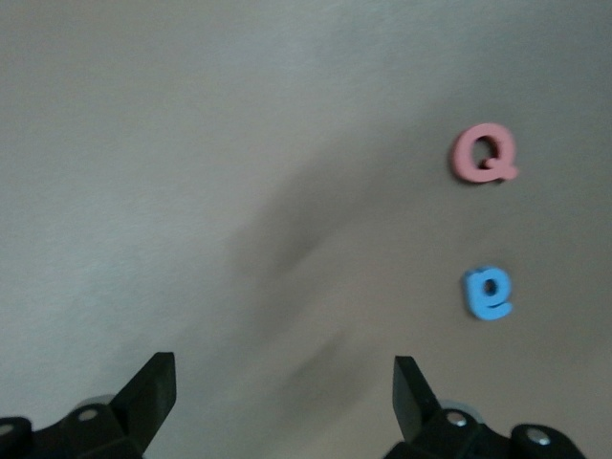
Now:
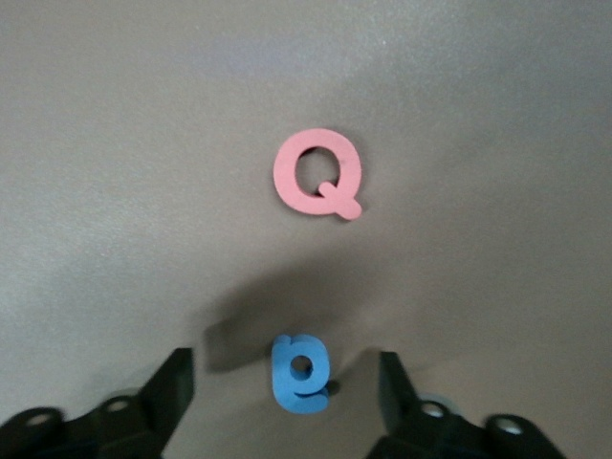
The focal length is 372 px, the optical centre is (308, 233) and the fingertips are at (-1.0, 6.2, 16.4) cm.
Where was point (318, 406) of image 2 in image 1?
[505, 311]
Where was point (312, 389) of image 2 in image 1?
[499, 301]
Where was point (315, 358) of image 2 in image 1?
[498, 279]
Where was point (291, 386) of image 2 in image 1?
[483, 302]
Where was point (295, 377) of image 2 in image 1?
[485, 295]
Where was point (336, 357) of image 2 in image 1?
[514, 275]
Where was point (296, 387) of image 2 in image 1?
[488, 302]
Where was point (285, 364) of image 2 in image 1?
[477, 288]
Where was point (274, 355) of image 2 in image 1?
[468, 284]
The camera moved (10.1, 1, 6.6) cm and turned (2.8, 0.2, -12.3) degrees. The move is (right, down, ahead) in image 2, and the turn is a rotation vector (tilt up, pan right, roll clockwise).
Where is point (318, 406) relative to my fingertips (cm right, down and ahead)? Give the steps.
Same point in image 1: (505, 311)
Lens distortion: small
With the camera's turn undone = (505, 311) rotated by (-2.8, -0.2, 12.3) degrees = (483, 371)
Shift in x = 483 − 318 = 165 px
Pixels from centre = 483 − 308 = 175 px
Depth = (focal length × move right − pixels from centre × move ahead) / shift = (372 × 10.1 − 175 × 6.6) / 165 = (3757.2 − 1155) / 165 = 2602.2 / 165 = 15.8 cm
Right of the camera = (x − centre x) × depth / focal length = (318 − 308) × 15.8 / 372 = 0.4 cm
Down from the camera = (y − centre y) × depth / focal length = (406 − 233) × 15.8 / 372 = 7.3 cm
Offset = (right, down, depth) − fingertips = (0.4, 7.3, 15.8) − (-1.0, 6.2, 16.4) = (1.4, 1.1, -0.6) cm
Between the fingers? maybe
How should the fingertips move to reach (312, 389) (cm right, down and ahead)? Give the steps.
Same point in image 1: (499, 301)
Lens distortion: small
With the camera's turn undone = (499, 301) rotated by (-2.8, -0.2, 12.3) degrees = (479, 359)
Shift in x = 479 − 312 = 167 px
Pixels from centre = 479 − 308 = 171 px
Depth = (focal length × move right − pixels from centre × move ahead) / shift = (372 × 10.1 − 171 × 6.6) / 167 = (3757.2 − 1128.6) / 167 = 2628.6 / 167 = 15.7 cm
Right of the camera = (x − centre x) × depth / focal length = (312 − 308) × 15.7 / 372 = 0.2 cm
Down from the camera = (y − centre y) × depth / focal length = (389 − 233) × 15.7 / 372 = 6.6 cm
Offset = (right, down, depth) − fingertips = (0.2, 6.6, 15.7) − (-1.0, 6.2, 16.4) = (1.2, 0.4, -0.7) cm
Between the fingers? yes
